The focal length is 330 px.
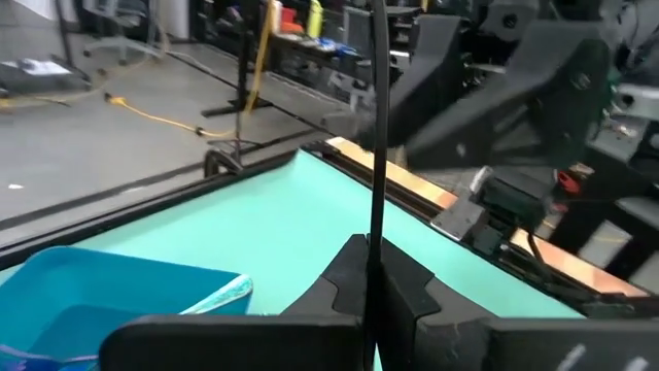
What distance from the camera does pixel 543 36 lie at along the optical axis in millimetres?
132

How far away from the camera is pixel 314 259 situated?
1.442ft

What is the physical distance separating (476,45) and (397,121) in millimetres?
71

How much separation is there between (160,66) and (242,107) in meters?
1.522

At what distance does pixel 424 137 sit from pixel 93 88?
371.8 centimetres

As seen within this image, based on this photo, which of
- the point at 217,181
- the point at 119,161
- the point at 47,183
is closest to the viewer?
the point at 217,181

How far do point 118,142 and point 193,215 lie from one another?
2285 mm

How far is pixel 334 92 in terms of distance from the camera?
12.911 feet

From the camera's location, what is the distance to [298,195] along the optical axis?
0.554 metres

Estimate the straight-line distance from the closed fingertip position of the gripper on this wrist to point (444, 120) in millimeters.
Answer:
59

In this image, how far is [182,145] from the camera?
2.456m

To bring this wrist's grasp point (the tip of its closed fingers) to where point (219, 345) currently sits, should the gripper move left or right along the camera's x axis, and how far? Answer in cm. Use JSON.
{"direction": "left", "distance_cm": 2.2}

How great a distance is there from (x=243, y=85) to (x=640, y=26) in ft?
9.970

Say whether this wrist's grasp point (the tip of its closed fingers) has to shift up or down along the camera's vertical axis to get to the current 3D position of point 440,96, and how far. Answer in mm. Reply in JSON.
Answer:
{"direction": "up", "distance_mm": 65}

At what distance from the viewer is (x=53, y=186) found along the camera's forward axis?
180.4cm

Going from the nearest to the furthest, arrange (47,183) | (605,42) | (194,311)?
(605,42) < (194,311) < (47,183)

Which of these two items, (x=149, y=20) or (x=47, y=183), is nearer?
(x=47, y=183)

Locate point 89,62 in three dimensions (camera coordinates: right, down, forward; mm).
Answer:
(-2570, -1334, 3481)

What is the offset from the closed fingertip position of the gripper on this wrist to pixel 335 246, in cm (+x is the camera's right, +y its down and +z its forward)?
(-0.6, 6.2, 35.7)

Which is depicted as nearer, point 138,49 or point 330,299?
point 330,299

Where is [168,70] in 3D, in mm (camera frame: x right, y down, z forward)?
(-1871, -1347, 3775)

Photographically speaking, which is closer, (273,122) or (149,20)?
(273,122)

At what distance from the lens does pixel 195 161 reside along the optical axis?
2311 mm

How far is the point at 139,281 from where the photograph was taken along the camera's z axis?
0.317 m

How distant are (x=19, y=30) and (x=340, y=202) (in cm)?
474.8

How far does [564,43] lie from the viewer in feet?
0.416

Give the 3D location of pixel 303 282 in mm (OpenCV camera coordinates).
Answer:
(-35, 113, 402)
